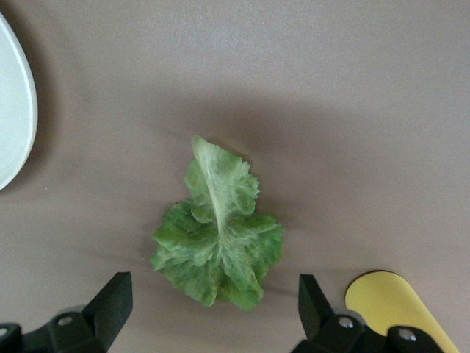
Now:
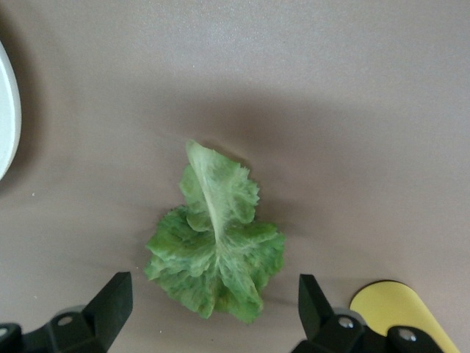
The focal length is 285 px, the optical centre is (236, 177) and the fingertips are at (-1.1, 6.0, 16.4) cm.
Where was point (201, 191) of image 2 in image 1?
[205, 184]
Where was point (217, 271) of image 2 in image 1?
[220, 261]
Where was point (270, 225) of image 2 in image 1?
[270, 217]
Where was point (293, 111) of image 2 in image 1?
[291, 110]
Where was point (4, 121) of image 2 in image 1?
[21, 120]
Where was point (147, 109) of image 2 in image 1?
[155, 108]
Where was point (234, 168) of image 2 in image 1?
[236, 163]
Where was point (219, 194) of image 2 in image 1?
[222, 186]
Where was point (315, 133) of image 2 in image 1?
[311, 130]
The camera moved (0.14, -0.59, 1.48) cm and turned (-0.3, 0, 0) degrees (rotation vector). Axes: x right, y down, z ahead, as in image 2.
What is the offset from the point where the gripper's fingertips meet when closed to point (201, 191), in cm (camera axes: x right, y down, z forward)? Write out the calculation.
Match in image 1: (205, 184)
Lens distortion: small
Without the rotation = (205, 184) rotated by (0.3, 0, 0) degrees = (205, 183)
Disparity in y = 183 - 191 = -8 px, too small to triangulate
Depth ≈ 22.3 cm
Right of the camera = (x - centre x) · depth / focal length = (201 - 236) · 22.3 / 285 = -2.7 cm
Down from the camera = (y - centre y) · depth / focal length = (191 - 177) · 22.3 / 285 = 1.1 cm
Offset = (right, down, depth) - fingertips = (-2.7, 1.1, 22.3) - (-1.1, 6.0, 16.4) = (-1.6, -4.9, 5.9) cm
Between the fingers? no
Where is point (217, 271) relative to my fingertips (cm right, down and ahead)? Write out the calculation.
Match in image 1: (220, 261)
Lens distortion: small
Without the rotation = (220, 261) rotated by (0.3, 0, 0) degrees = (220, 259)
Disparity in y = 259 - 271 = -12 px
Pixels from centre = 259 - 177 = 82 px
Depth = (focal length · move down - pixels from centre · move ahead) / disparity = (285 · (-0.59) - 82 · 1.48) / (-12) = (-168.15 - 121.36) / (-12) = -289.51 / (-12) = 24.1 cm
Right of the camera = (x - centre x) · depth / focal length = (217 - 236) · 24.1 / 285 = -1.6 cm
Down from the camera = (y - centre y) · depth / focal length = (271 - 177) · 24.1 / 285 = 7.9 cm
Offset = (right, down, depth) - fingertips = (-1.6, 7.9, 24.1) - (-1.1, 6.0, 16.4) = (-0.5, 1.9, 7.7) cm
Between the fingers? no
